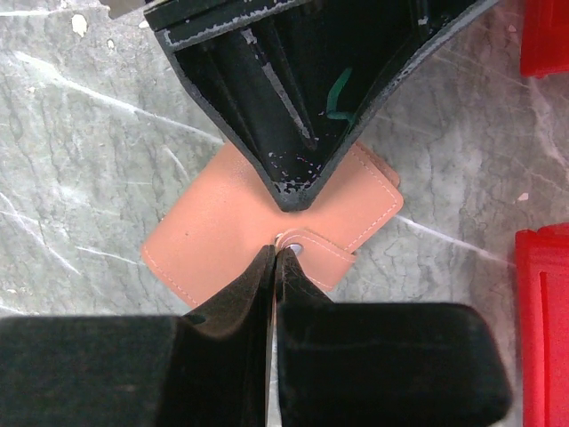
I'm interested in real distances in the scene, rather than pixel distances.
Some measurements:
The distance from the point at (552, 81) to the point at (455, 178) is six centimetres.
The scene depth at the point at (441, 183) is seventeen centimetres.
Out of the point at (552, 81) and the point at (338, 146), the one further from the camera is the point at (552, 81).
From the lens, the point at (525, 43) is about thirteen centimetres away.
